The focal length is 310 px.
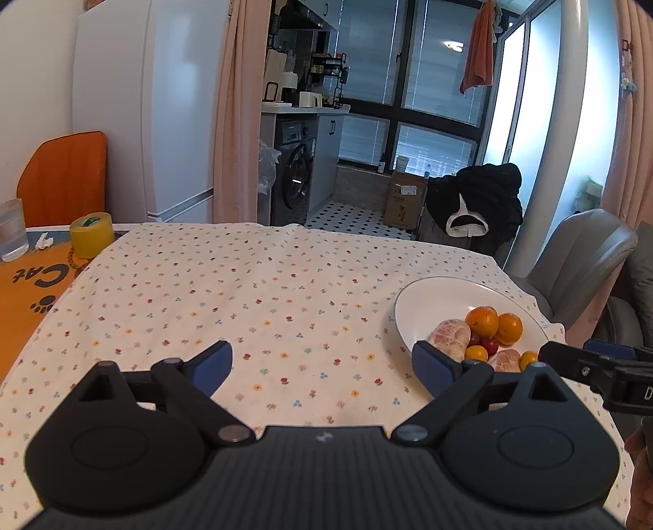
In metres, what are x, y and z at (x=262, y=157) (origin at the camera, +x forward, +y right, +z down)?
(1.421, -0.307, -0.574)

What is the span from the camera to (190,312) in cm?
32.4

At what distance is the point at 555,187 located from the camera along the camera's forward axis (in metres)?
0.968

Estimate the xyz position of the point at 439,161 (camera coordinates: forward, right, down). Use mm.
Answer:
(2543, 1072, -1037)

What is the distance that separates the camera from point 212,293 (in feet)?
1.185

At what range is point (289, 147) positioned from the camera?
1.677m

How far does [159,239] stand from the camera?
45.5cm

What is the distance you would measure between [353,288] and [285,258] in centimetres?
11.9

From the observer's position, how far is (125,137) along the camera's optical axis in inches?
30.25

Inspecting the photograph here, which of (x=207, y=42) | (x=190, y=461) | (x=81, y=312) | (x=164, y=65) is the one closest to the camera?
(x=190, y=461)

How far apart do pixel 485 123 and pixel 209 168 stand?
2.312 metres

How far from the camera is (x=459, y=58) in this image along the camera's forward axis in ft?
6.499

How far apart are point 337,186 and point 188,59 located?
216.7cm

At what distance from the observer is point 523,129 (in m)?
1.351

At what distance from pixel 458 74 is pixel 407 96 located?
0.528 metres

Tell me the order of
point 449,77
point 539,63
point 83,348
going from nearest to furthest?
point 83,348
point 539,63
point 449,77

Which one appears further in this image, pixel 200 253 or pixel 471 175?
pixel 471 175

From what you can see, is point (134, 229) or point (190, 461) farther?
point (134, 229)

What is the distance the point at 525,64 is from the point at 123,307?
7.306 ft

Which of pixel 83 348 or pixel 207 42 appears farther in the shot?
pixel 207 42

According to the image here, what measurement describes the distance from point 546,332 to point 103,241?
696 mm

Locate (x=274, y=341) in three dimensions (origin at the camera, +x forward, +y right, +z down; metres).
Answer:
(0.310, -0.052, 0.072)

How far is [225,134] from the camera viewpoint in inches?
42.29
